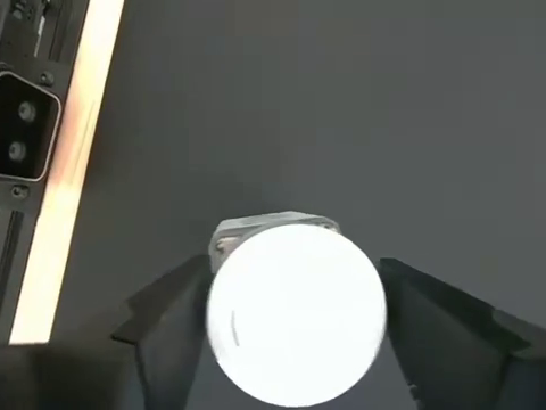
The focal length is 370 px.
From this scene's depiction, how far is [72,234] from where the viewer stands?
188 mm

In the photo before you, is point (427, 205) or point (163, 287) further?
point (427, 205)

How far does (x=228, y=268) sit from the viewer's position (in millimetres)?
86

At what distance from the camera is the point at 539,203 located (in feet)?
0.678

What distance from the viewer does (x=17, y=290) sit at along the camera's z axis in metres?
0.187

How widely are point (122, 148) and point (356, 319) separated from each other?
0.497ft

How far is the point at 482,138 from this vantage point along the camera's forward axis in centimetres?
20.3

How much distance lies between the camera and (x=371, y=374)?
0.201 m

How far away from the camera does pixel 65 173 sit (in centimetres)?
18.7

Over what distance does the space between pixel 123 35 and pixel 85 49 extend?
20mm

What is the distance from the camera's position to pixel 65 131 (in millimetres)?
186

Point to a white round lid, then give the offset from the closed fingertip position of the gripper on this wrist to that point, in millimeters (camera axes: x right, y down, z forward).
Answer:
(295, 313), offset (-3, 7, -23)

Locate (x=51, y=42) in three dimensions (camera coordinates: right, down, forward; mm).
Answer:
(-113, -83, 184)

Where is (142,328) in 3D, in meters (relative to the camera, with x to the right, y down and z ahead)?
(-0.022, 0.021, 0.062)

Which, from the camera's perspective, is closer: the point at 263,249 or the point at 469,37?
the point at 263,249

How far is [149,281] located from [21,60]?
119mm

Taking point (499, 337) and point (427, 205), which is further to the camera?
point (427, 205)

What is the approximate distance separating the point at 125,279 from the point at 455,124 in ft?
0.638
